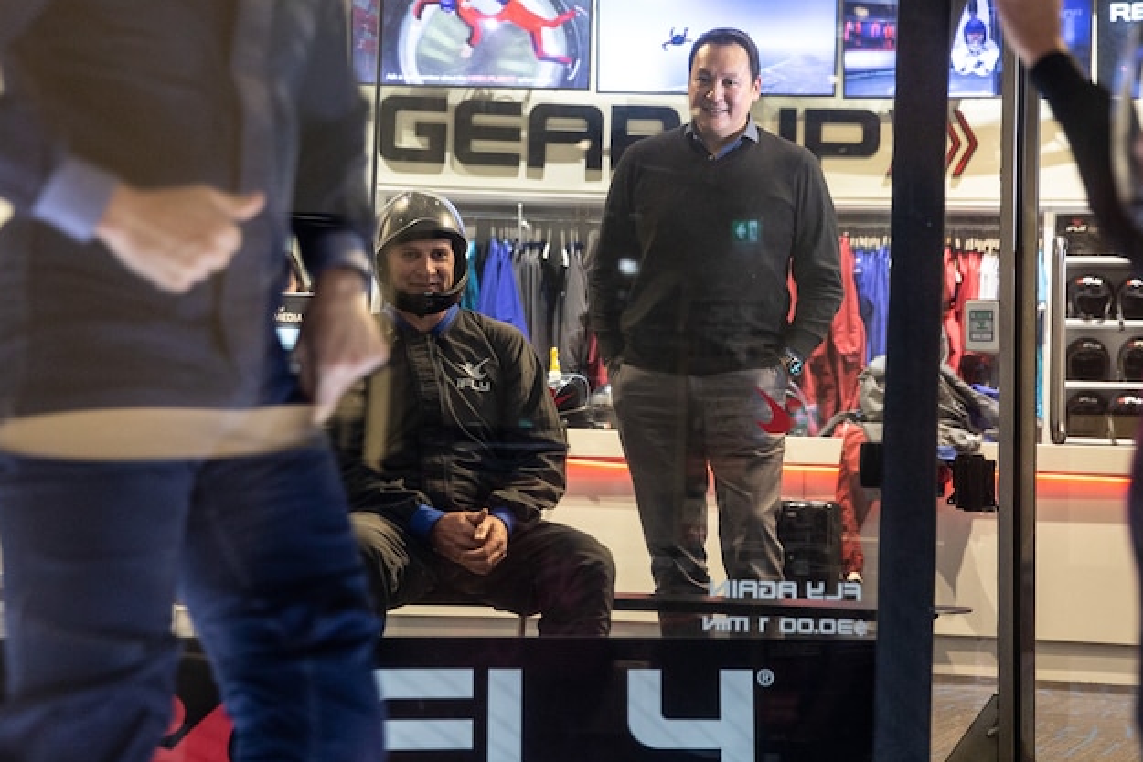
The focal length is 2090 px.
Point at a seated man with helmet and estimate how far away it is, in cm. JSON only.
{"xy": [461, 448], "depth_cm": 391.4}
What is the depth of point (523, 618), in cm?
427.3
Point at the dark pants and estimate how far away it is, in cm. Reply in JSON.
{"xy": [512, 585], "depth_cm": 417.9}
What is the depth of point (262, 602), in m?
3.118
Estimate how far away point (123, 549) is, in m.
3.026
